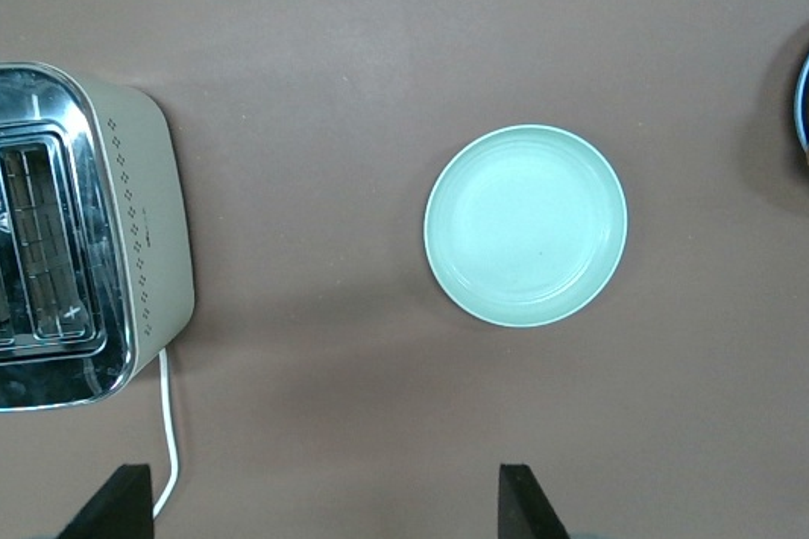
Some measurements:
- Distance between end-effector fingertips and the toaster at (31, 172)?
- 14.8 inches
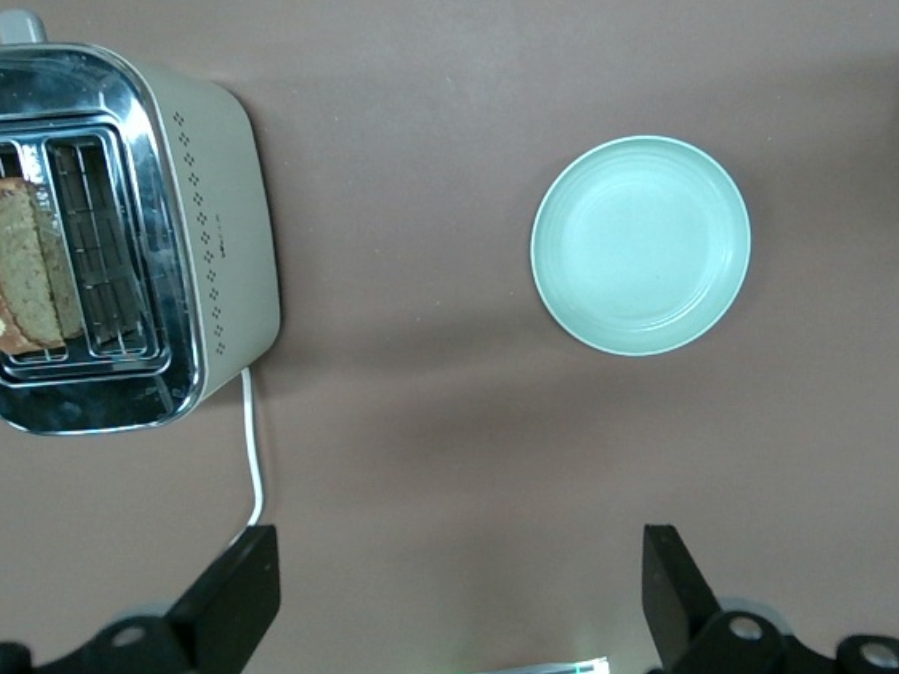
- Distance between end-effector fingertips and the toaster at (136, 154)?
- 13.4 inches
